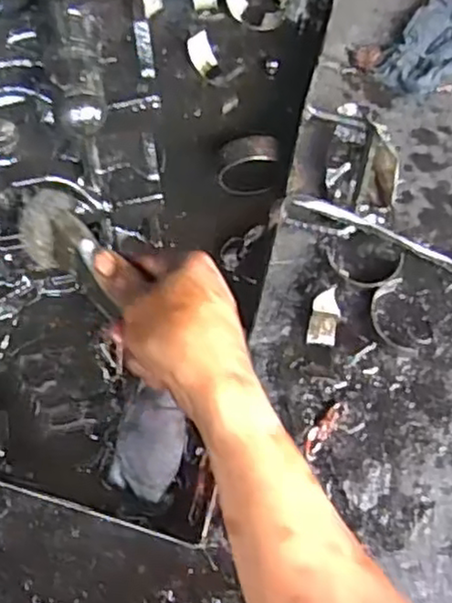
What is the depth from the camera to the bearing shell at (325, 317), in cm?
62.7
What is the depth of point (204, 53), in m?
0.721
